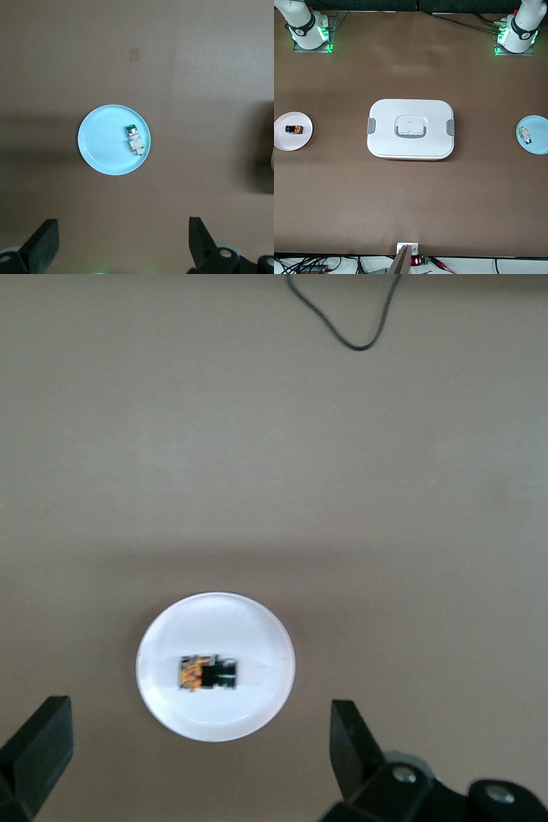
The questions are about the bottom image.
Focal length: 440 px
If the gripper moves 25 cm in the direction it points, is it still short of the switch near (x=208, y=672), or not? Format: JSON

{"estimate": true}

